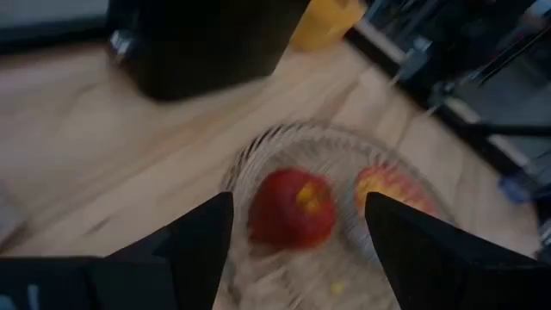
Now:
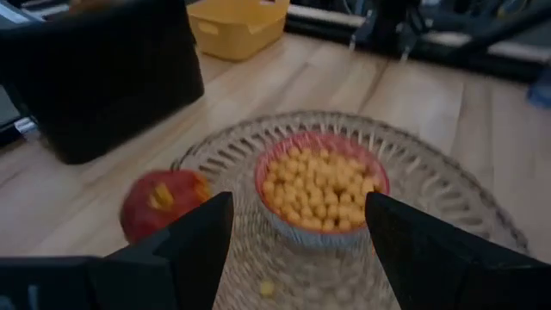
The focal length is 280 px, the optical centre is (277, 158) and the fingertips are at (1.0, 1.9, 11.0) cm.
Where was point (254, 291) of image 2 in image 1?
[323, 288]
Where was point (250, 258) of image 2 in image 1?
[322, 258]
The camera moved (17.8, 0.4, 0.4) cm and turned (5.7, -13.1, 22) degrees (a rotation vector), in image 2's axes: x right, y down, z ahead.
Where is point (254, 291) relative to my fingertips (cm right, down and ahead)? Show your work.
Match in image 1: (323, 288)
Lens distortion: small
Without the rotation = (323, 288) rotated by (-5.7, 13.1, -22) degrees = (455, 292)
Parallax in x = 455 - 254 = 201 px
Pixels from centre = 455 - 277 = 178 px
Depth = (focal length · move right - pixels from centre · move ahead) / parallax = (280 · 17.8 - 178 · 0.4) / 201 = (4984 - 71.2) / 201 = 4912.8 / 201 = 24.4 cm
Right of the camera = (x - centre x) · depth / focal length = (254 - 277) · 24.4 / 280 = -2.0 cm
Down from the camera = (y - centre y) · depth / focal length = (291 - 158) · 24.4 / 280 = 11.6 cm
Offset = (right, down, depth) - fingertips = (-2.0, 11.6, 24.4) - (1.0, 1.9, 11.0) = (-3.0, 9.7, 13.4) cm
Between the fingers? no
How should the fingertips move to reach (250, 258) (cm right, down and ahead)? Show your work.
Match in image 1: (322, 258)
Lens distortion: small
Without the rotation = (322, 258) rotated by (-5.7, 13.1, -22) degrees = (439, 259)
Parallax in x = 439 - 250 = 189 px
Pixels from centre = 439 - 277 = 162 px
Depth = (focal length · move right - pixels from centre · move ahead) / parallax = (280 · 17.8 - 162 · 0.4) / 189 = (4984 - 64.8) / 189 = 4919.2 / 189 = 26.0 cm
Right of the camera = (x - centre x) · depth / focal length = (250 - 277) · 26.0 / 280 = -2.5 cm
Down from the camera = (y - centre y) · depth / focal length = (258 - 158) · 26.0 / 280 = 9.3 cm
Offset = (right, down, depth) - fingertips = (-2.5, 9.3, 26.0) - (1.0, 1.9, 11.0) = (-3.5, 7.4, 15.0) cm
Between the fingers? no
